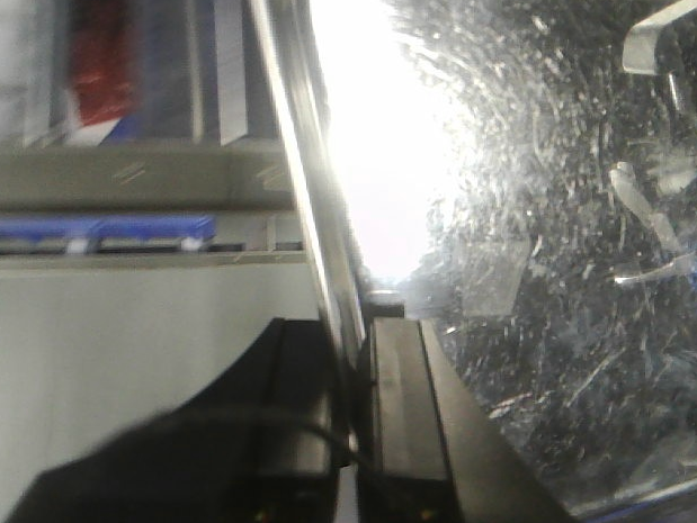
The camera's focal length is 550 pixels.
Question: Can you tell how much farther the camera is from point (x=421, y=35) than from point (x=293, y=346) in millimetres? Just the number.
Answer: 84

